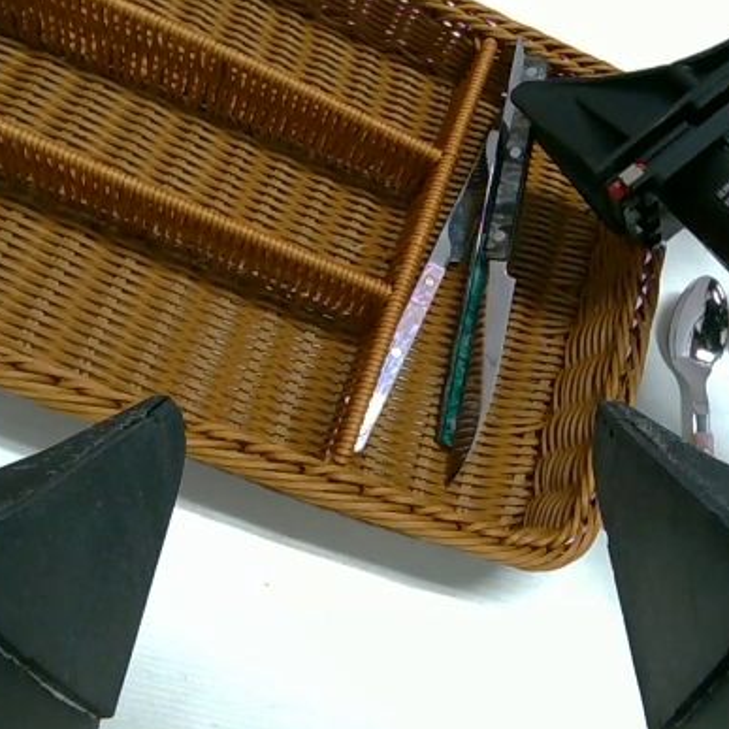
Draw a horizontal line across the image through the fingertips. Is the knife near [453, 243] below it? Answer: no
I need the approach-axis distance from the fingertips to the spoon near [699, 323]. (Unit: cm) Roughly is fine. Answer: approx. 21 cm
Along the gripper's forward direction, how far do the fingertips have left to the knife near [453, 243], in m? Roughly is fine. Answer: approx. 0.22 m
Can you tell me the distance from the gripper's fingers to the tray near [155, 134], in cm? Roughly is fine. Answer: approx. 31 cm
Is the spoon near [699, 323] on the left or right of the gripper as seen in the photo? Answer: right
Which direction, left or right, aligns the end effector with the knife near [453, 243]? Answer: right
